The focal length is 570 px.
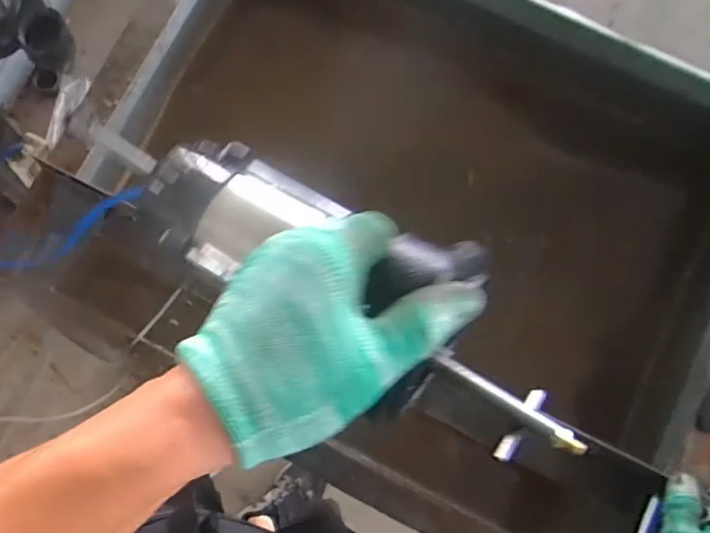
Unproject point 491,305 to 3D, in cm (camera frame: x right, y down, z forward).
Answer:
(18.9, 5.9, 86.9)

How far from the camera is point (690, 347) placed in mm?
698

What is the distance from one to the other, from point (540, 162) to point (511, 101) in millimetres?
92

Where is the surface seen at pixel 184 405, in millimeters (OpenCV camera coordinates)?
(-70, 57, 222)

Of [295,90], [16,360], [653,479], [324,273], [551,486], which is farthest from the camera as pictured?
[16,360]

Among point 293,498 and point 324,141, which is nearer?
point 324,141

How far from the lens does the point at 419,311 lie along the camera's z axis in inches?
9.95

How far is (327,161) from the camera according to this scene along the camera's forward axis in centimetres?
89.7

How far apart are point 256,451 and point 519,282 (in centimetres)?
68.6

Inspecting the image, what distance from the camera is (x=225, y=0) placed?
2.521ft

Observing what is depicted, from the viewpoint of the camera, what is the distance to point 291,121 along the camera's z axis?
33.97 inches

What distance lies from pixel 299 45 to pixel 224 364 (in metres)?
0.689

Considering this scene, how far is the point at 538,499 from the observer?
694 mm

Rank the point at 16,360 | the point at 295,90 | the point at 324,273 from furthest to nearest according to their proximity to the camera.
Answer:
the point at 16,360
the point at 295,90
the point at 324,273

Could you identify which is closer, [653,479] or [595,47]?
[653,479]

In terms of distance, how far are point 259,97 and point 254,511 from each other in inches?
34.39

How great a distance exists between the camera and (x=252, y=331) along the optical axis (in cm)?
22.8

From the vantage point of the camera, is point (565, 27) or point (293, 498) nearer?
point (565, 27)

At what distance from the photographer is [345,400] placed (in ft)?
0.770

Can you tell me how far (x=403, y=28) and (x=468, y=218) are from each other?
279 mm

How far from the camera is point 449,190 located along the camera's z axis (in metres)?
0.891

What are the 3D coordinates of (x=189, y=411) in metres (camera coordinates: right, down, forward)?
(-0.068, 0.059, 0.221)

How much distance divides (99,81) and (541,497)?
689 millimetres
